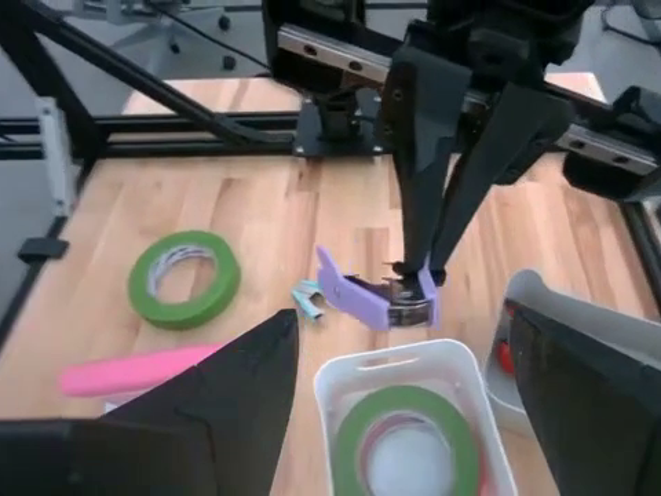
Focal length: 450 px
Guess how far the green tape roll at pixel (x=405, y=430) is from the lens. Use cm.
40.4 cm

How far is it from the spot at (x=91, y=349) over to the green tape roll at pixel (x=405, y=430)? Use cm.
35.0 cm

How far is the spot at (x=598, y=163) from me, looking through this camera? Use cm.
20.6 cm

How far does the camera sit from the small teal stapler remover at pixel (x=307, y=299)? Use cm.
49.6 cm

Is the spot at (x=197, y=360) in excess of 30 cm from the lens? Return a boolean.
true

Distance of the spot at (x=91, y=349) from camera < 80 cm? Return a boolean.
true

